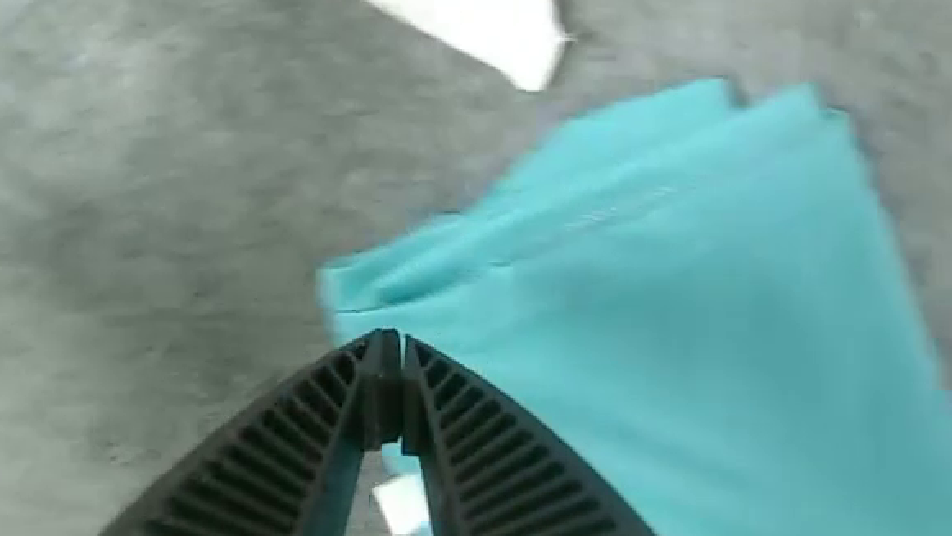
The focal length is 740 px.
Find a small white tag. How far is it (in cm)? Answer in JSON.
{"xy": [398, 495], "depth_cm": 21.4}
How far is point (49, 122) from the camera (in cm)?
20.6
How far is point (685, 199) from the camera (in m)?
0.208
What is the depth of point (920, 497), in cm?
21.7
